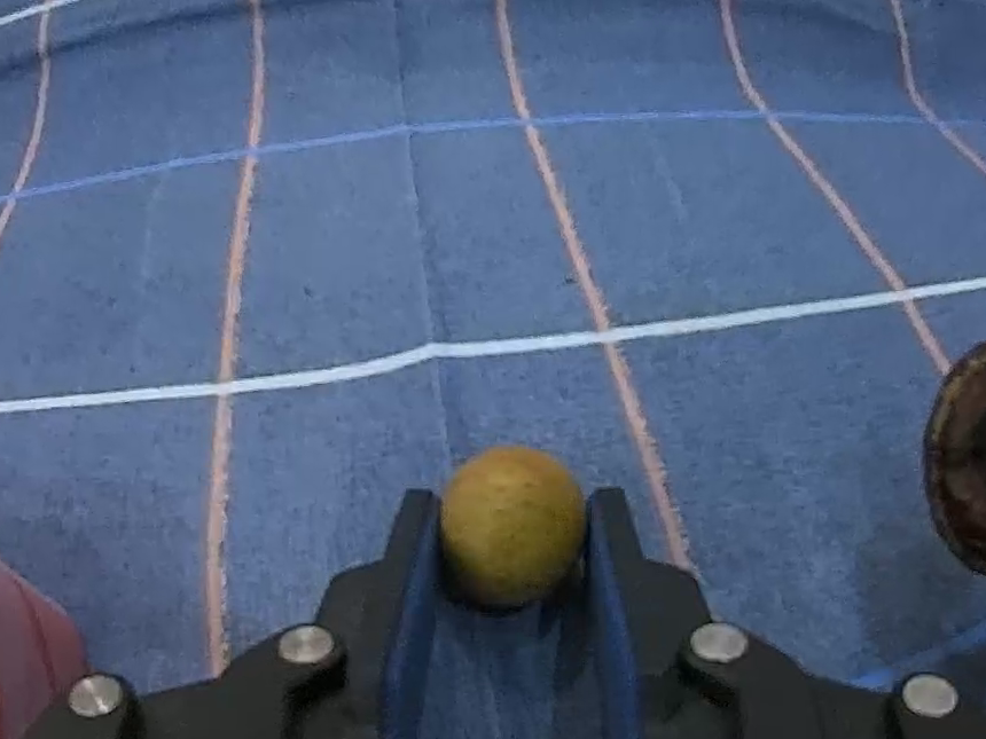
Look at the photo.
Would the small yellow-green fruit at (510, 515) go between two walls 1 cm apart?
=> no
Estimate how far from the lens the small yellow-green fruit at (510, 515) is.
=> The estimated depth of the small yellow-green fruit at (510, 515) from the camera is 10.5 cm.
